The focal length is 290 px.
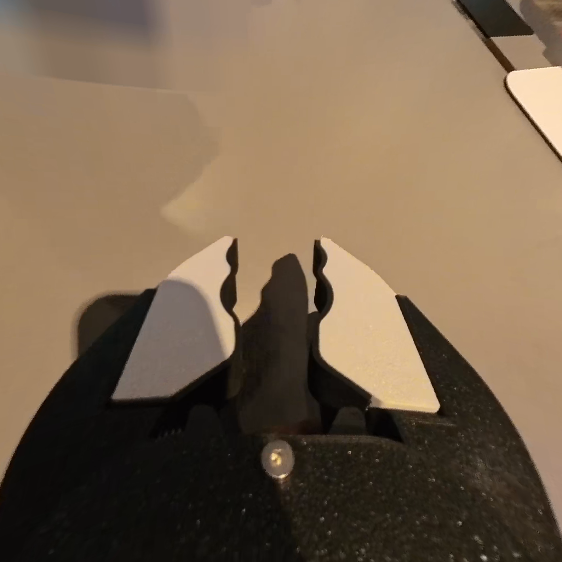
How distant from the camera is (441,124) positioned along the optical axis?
248 mm

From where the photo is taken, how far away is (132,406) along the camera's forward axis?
0.204ft

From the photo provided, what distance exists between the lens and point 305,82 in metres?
0.220

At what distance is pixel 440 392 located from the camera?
2.59 inches

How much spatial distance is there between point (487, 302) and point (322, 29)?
0.271m

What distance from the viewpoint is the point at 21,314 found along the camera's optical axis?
130 mm

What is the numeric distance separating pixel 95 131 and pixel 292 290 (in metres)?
0.152

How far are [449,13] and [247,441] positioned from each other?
473 mm

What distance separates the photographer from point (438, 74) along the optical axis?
270 millimetres

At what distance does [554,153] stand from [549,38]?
0.225m

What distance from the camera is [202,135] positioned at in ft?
0.594

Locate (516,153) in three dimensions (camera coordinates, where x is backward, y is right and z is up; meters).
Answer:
(-0.262, 0.220, 0.122)

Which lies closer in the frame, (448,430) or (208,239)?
(448,430)

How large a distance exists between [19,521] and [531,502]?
0.269ft

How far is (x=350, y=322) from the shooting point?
0.082 m

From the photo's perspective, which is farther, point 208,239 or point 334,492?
point 208,239

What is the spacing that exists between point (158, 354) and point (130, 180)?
13.1cm

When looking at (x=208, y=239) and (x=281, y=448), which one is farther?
(x=208, y=239)

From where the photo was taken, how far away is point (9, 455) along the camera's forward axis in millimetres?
117

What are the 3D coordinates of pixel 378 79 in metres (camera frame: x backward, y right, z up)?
(-0.244, 0.087, 0.183)

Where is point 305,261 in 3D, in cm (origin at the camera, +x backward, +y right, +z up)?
(-17.5, 1.4, 1.3)
